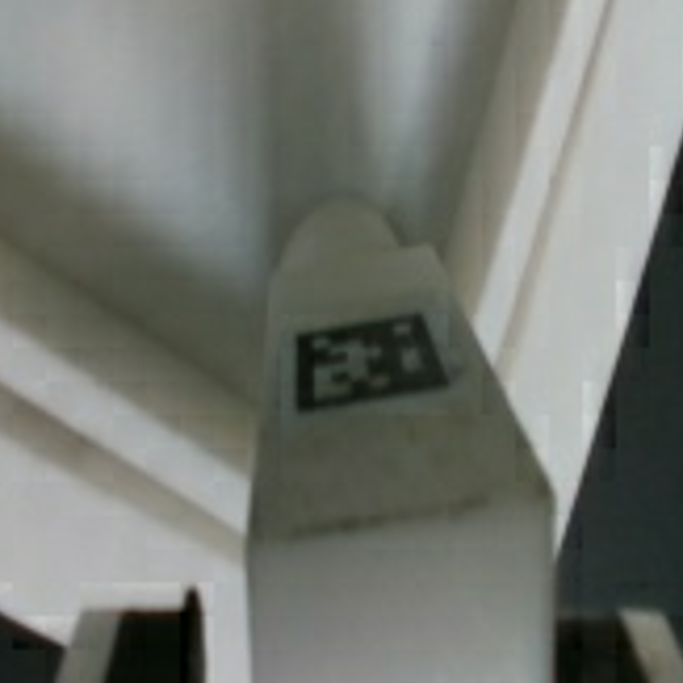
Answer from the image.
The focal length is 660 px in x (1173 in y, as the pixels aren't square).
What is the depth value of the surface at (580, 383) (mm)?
Approx. 139 mm
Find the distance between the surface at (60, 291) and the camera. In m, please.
Approx. 0.142 m
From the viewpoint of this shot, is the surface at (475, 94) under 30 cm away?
Yes
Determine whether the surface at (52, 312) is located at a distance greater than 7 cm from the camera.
Yes
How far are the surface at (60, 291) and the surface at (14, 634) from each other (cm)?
Approx. 5.2 cm
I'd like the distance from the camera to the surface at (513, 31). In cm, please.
Approx. 14.8 cm
